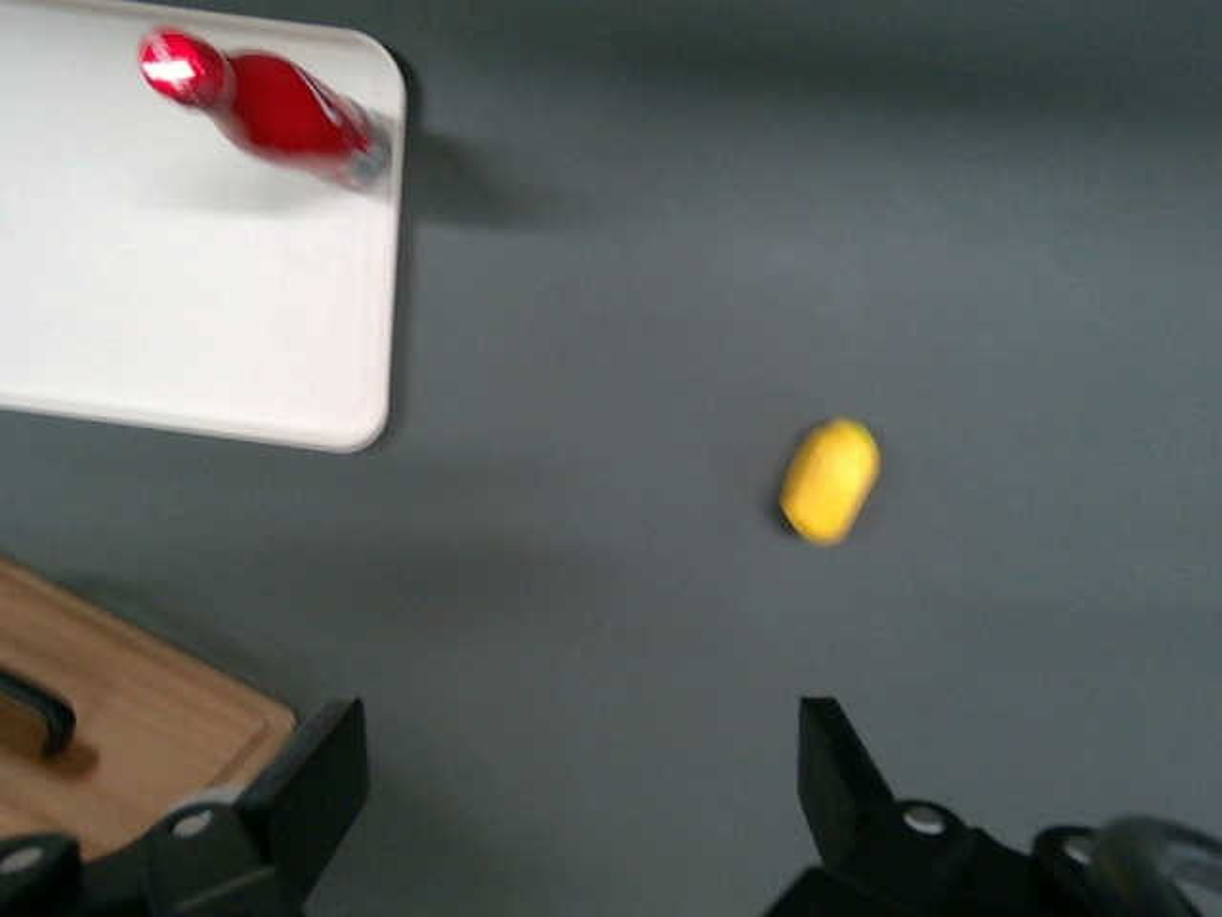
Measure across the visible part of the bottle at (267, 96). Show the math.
True size ≈ 4.7 cm
Opposite edges: (237, 144), (289, 62)
Size in the image = √((289 - 237)² + (144 - 62)²) = 97 px
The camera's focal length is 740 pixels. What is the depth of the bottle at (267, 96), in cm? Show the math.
Distance from the camera = focal length × true size / size in the image = 740 × 4.7 / 97 = 35.9 cm
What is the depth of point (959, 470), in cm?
52.0
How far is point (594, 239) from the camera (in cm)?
48.4
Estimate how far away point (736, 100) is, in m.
0.46
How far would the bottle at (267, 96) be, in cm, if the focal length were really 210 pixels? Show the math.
Distance from the camera = focal length × true size / size in the image = 210 × 4.7 / 97 = 10.2 cm
